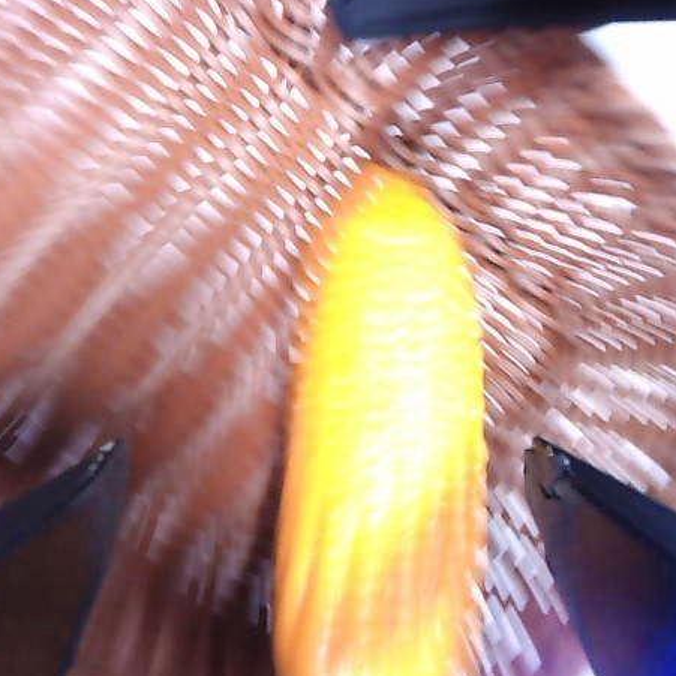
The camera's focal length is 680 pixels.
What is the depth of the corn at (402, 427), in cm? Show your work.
Actual size ≈ 3.9 cm
Edges: (290, 423), (483, 430)
Apparent size = √((483 - 290)² + (430 - 423)²) = 193 px
Depth = focal length · actual size / apparent size = 680 · 3.9 / 193 = 13.7 cm
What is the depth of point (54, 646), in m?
0.077
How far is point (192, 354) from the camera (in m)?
0.162
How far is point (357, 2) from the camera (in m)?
0.155
